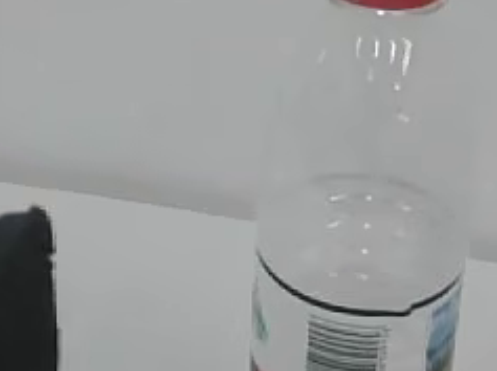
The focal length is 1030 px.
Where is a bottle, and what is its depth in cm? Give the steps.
Pixel: (359, 223)
Edge pixels: (258, 240), (465, 254)
Apparent size = sqrt((465 - 258)**2 + (254 - 240)**2) = 207 px
Real size ~ 5.9 cm
Depth = focal length * real size / apparent size = 1030 * 5.9 / 207 = 29.4 cm
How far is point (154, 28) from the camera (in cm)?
50.4
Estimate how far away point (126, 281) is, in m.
0.467
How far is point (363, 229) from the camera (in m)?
0.278
